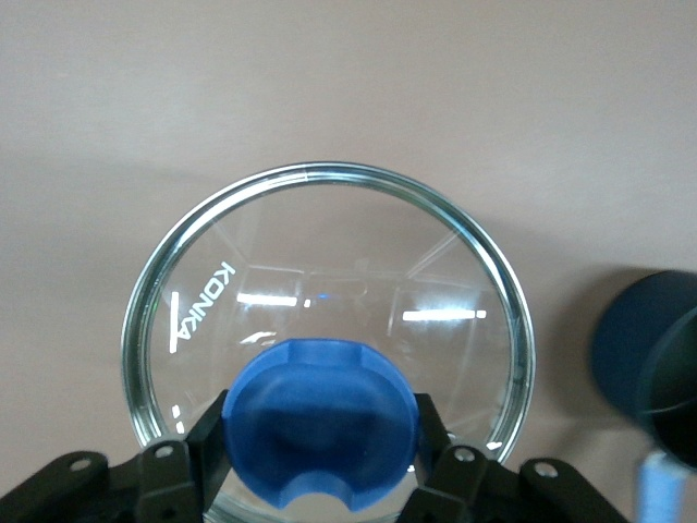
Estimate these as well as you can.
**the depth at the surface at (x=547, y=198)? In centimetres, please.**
Maybe 38.7 cm.

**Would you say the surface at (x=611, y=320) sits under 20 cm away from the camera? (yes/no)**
No

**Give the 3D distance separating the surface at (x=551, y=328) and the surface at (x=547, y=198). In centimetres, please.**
Somewhere around 12.7 cm.

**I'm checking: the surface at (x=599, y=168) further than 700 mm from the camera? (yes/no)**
No

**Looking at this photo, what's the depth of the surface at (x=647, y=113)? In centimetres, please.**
The camera is 37.6 cm from the surface at (x=647, y=113).

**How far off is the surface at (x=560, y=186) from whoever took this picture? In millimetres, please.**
Roughly 385 mm.

